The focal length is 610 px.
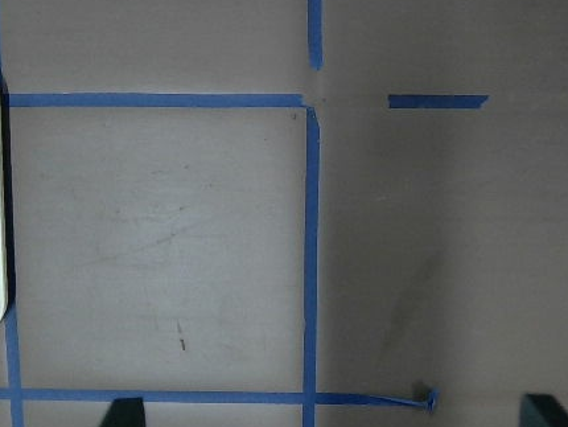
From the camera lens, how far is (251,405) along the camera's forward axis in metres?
0.507

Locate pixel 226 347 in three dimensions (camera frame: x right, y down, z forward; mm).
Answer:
(-46, 107, 498)

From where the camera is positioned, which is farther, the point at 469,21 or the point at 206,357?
the point at 206,357

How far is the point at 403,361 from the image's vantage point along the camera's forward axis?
0.496 meters

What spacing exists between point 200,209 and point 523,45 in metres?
0.272

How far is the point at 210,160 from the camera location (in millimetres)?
467

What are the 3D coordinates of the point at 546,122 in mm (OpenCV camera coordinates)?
(197, -68, 454)

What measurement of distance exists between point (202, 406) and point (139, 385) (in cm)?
5.4

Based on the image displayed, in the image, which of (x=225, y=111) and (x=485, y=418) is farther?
(x=485, y=418)

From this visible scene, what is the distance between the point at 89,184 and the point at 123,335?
4.90 inches

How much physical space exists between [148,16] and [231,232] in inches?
6.83

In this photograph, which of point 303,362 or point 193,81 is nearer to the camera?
point 193,81

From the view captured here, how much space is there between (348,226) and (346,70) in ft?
0.391

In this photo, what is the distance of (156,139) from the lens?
1.524 feet

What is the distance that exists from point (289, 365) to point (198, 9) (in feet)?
0.937

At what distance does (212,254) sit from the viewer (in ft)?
1.581

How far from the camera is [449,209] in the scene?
469 mm

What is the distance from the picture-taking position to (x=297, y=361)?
0.498 meters

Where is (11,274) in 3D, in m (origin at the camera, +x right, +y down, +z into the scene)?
(-0.216, 0.048, 0.490)

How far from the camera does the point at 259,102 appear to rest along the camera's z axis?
45.7 centimetres

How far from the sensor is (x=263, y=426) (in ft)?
1.676
